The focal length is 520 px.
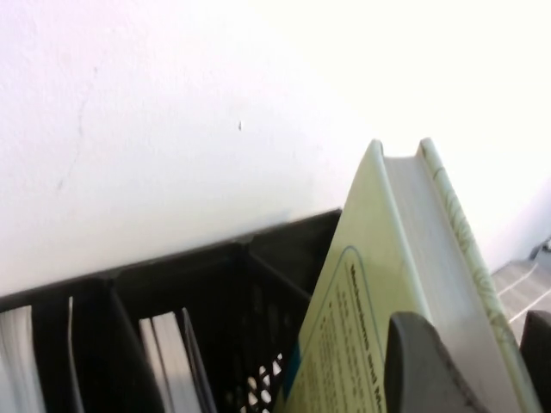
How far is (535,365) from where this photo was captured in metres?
0.11

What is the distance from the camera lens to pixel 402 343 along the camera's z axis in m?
0.09

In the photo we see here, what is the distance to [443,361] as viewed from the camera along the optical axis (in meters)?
0.09

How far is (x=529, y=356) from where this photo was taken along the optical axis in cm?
11.0

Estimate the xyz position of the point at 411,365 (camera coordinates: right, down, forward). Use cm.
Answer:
(2.2, 2.4, 8.3)

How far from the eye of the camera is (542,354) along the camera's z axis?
104 millimetres

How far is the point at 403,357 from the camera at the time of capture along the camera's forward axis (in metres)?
0.09

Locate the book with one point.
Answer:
[386, 285]

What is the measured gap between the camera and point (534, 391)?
107mm

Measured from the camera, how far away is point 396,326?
0.10m
